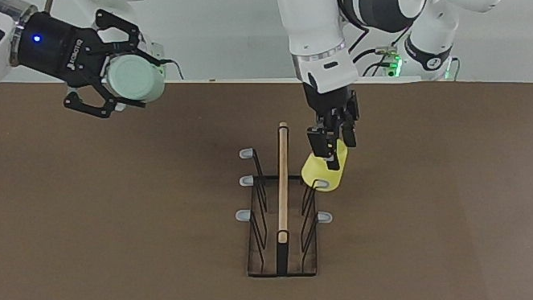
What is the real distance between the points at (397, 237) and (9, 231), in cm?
77.9
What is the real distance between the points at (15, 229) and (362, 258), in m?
0.695
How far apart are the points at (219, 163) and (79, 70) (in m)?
0.473
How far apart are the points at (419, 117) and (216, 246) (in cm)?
57.7
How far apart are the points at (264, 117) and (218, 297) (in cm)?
45.7
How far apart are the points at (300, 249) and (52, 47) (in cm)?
56.1
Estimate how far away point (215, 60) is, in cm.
199.2
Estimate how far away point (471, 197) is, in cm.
105.0
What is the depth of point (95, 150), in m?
1.107
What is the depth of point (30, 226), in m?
0.992
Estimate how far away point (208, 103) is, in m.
1.205
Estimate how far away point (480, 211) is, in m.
1.030
